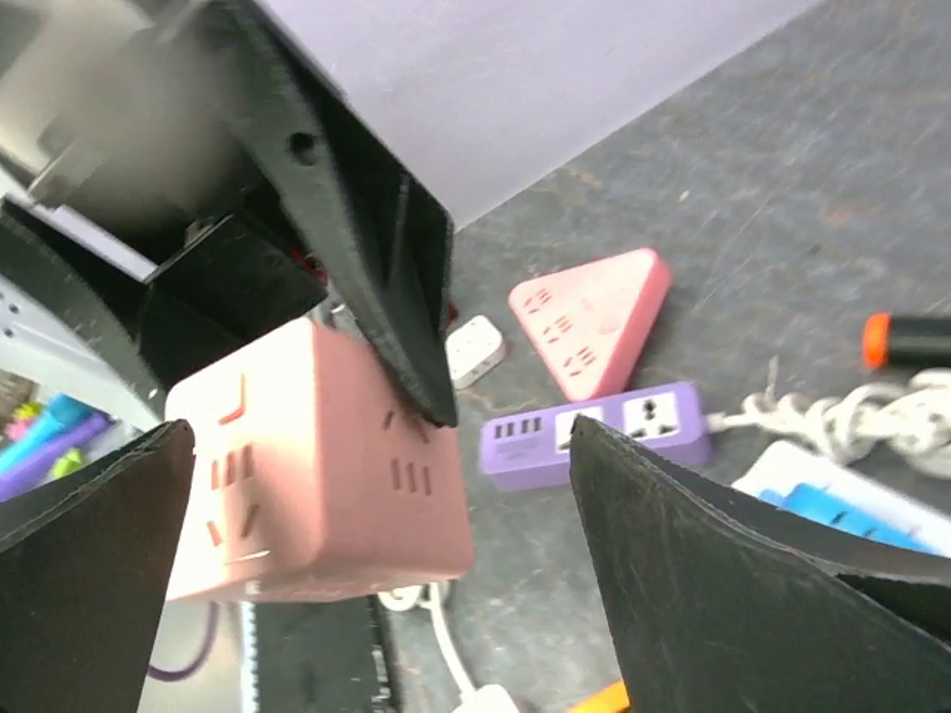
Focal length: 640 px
(1) If this image were projected onto a thin translucent screen, which side of the white power strip seen at (789,467) would the pink cube power socket seen at (326,520) seem to be on, left or right, to someone standing behind the screen?
Solution: right
(2) A speaker who always confuses left and right asks for 'the right one' of the pink cube power socket seen at (326,520) and the white power strip seen at (789,467) in this picture. Which do they actually want, the pink cube power socket seen at (326,520) or the white power strip seen at (789,467)?
Solution: the pink cube power socket
